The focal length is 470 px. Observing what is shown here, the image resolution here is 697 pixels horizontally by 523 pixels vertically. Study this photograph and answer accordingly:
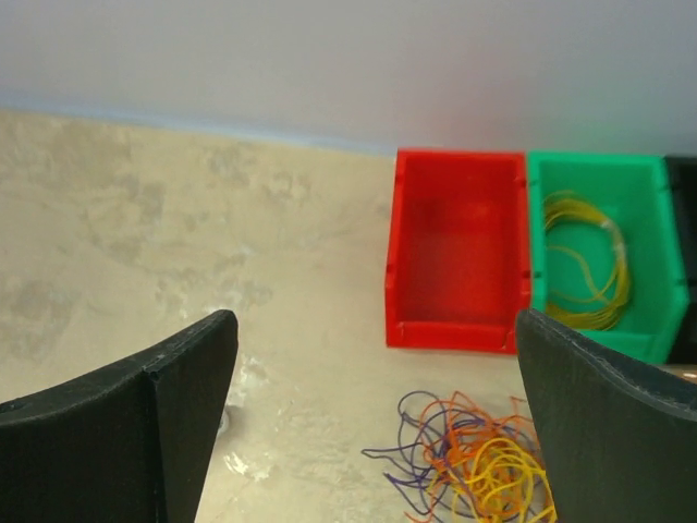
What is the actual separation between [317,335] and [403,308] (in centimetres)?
8.9

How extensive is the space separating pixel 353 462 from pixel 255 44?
15.60 inches

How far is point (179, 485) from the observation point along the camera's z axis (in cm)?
10.8

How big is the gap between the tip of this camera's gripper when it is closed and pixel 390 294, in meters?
0.254

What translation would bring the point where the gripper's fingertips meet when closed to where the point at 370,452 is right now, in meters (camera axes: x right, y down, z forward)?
(0.012, 0.153, 0.270)

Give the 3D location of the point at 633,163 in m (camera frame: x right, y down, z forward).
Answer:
(0.262, -0.090, 0.416)

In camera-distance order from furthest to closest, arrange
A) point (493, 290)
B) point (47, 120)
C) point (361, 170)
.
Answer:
point (47, 120) > point (361, 170) > point (493, 290)

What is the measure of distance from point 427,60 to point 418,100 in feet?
0.168

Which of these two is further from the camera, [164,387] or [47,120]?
[47,120]

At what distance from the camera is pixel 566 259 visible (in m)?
0.464

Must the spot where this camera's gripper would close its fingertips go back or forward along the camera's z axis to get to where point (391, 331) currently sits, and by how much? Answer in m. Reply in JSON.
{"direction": "forward", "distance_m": 0.270}

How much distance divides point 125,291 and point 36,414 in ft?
1.588

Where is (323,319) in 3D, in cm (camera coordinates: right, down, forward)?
(-2.4, 5.8, 47.4)

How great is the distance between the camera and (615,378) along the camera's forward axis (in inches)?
3.34

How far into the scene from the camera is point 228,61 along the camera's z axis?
1.594ft

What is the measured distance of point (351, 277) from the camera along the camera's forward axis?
489 mm

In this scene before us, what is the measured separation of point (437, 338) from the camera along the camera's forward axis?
0.418 metres

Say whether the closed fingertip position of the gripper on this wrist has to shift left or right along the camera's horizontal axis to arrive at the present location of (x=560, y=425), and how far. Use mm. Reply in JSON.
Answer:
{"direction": "right", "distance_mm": 42}

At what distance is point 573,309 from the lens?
44.0 centimetres

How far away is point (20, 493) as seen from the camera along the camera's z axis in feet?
0.208

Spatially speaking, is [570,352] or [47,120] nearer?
[570,352]

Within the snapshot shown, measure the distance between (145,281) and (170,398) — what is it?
45.0cm

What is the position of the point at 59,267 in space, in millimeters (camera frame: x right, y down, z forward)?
(-317, 7, 538)

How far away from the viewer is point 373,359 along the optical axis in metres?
0.452

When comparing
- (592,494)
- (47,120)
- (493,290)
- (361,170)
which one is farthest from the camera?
(47,120)

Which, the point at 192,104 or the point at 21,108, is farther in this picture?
the point at 21,108

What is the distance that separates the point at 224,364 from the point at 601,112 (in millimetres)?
425
